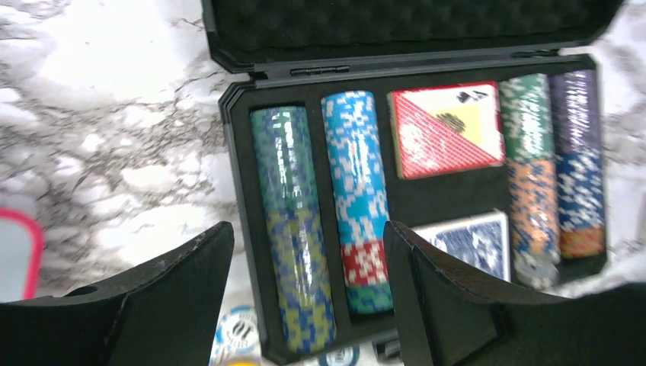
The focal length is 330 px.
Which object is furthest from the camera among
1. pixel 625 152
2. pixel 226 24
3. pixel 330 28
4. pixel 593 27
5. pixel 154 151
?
pixel 625 152

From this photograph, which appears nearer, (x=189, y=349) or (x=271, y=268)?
(x=189, y=349)

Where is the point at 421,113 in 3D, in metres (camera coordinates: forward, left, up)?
(0.248, -0.072, 0.055)

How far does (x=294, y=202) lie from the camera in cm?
22.1

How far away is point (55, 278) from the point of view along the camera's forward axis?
24.9 centimetres

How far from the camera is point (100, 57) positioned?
0.246m

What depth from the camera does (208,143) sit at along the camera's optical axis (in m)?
0.269

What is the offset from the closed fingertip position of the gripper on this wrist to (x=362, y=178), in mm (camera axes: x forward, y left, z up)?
(81, -32, 25)

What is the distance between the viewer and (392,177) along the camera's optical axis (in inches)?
9.93

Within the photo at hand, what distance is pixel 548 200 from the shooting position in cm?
27.0

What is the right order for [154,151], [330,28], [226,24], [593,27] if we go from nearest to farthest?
[226,24]
[330,28]
[154,151]
[593,27]

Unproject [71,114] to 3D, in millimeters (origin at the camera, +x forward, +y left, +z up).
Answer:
(244, 191, 54)

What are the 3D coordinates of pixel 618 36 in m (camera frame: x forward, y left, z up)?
(0.367, -0.328, 0.168)

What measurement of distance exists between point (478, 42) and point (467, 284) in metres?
0.256

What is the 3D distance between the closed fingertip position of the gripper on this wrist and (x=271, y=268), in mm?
100

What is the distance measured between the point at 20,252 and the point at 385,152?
248mm

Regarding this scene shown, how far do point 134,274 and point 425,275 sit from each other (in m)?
0.078

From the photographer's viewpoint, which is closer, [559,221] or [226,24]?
[226,24]

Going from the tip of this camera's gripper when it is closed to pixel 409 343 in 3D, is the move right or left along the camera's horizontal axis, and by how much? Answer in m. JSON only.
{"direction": "right", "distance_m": 0.034}

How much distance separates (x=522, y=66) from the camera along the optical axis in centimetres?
27.6

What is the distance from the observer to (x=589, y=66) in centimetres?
28.7

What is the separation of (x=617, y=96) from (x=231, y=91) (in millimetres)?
426

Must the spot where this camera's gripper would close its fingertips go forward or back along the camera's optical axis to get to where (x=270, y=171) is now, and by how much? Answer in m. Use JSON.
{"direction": "forward", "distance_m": 0.071}

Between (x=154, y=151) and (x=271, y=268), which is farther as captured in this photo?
(x=154, y=151)

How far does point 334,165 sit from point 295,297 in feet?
0.316

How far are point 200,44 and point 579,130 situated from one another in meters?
0.323

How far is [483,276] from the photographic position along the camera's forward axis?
8.5cm
